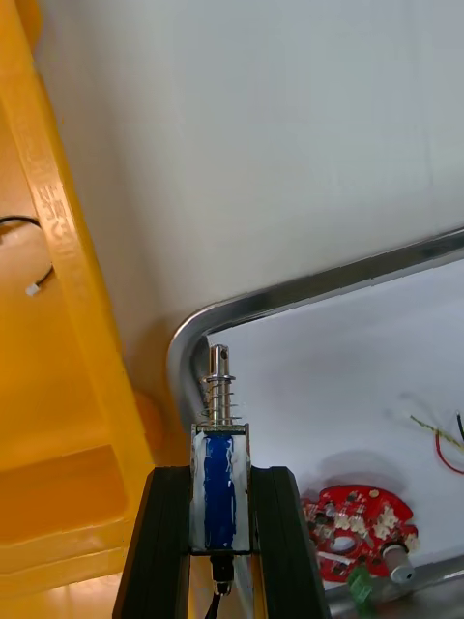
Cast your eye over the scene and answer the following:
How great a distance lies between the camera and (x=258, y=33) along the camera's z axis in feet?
0.693

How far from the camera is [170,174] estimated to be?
0.221m

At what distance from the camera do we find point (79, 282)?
0.530 feet

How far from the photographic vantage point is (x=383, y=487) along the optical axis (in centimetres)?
25.9

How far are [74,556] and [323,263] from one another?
0.206m

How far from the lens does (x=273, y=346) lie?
0.238m

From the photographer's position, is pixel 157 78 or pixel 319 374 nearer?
pixel 157 78

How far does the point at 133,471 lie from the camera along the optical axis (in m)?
0.177

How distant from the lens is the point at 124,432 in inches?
6.84

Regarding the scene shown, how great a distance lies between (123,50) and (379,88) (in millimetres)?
148

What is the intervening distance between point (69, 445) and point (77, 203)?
0.533ft

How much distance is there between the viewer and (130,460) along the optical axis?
0.176 m

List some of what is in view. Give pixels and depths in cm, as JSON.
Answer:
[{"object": "yellow bin", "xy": [58, 223], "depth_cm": 15.7}]

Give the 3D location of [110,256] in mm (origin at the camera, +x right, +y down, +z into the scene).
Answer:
(-67, -26, 227)

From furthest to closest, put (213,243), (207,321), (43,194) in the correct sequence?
(213,243)
(207,321)
(43,194)

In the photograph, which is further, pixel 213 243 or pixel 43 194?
pixel 213 243

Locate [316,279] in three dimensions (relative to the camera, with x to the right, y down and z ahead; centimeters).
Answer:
(5.0, -1.1, 20.3)

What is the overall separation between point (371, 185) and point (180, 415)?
0.582 ft
